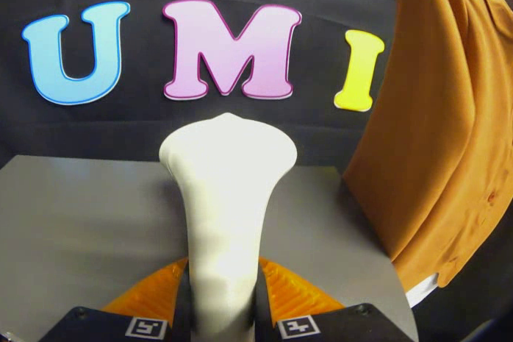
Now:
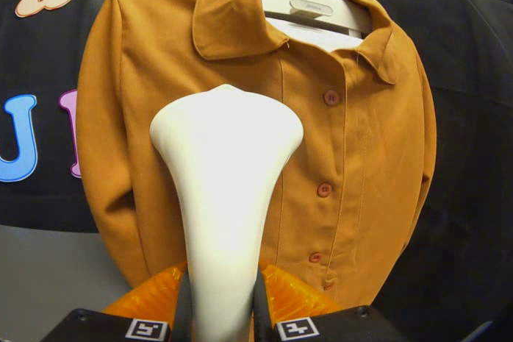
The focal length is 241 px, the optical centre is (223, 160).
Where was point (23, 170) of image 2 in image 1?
[97, 88]
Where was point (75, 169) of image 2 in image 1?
[170, 89]
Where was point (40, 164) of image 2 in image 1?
[123, 80]
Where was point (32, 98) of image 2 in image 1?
[124, 6]
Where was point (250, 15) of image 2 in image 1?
out of view
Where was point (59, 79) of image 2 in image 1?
out of view
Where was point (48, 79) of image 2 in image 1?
out of view
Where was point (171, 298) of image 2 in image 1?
on the gripper
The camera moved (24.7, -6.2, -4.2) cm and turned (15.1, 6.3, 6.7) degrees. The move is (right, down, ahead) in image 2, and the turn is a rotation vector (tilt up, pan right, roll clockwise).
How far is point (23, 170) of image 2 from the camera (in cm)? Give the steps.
In image 1: (97, 88)
Lens distortion: too large to triangulate
Depth ≈ 58.7 cm
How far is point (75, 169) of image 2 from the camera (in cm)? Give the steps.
In image 1: (170, 89)
Lens distortion: too large to triangulate
Depth ≈ 66.0 cm
